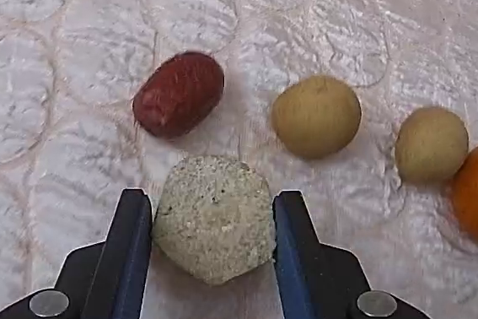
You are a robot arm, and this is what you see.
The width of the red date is 1.8 centimetres.
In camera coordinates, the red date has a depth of 13.8 centimetres.
